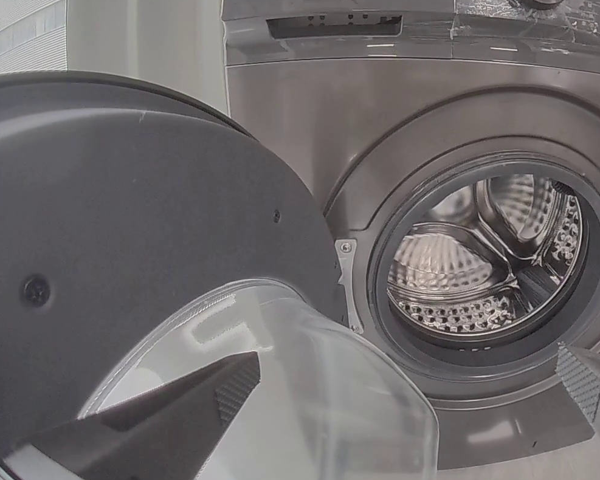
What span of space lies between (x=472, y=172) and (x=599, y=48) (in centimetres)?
18.1

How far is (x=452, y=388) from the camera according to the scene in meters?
0.41

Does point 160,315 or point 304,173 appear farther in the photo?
point 304,173

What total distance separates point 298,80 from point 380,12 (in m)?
0.09

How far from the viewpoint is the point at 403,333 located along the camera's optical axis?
1.321 feet

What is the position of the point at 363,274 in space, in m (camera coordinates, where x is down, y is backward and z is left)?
(0.039, -0.350, -0.069)

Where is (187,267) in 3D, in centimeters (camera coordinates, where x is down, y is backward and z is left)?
(1.1, -12.7, 4.4)

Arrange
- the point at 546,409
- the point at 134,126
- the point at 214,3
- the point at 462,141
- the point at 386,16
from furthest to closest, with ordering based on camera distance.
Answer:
1. the point at 214,3
2. the point at 546,409
3. the point at 462,141
4. the point at 386,16
5. the point at 134,126

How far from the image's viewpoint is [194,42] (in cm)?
67.2

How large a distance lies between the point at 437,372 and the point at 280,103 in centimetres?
39.6

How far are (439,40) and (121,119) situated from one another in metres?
0.25

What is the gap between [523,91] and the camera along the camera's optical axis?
0.709 feet

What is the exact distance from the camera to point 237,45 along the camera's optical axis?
26.6 centimetres

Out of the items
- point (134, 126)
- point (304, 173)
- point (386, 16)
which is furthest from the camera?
point (304, 173)

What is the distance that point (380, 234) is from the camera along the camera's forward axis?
322 mm

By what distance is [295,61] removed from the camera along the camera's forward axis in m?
0.26

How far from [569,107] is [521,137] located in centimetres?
5.9

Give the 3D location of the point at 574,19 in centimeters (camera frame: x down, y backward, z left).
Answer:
(-19.5, -16.3, -23.0)

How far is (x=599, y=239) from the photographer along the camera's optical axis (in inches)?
10.56

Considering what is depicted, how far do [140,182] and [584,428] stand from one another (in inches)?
30.32

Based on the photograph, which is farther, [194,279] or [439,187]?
[439,187]

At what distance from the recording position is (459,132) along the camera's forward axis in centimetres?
25.4

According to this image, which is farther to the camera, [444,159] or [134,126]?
[444,159]
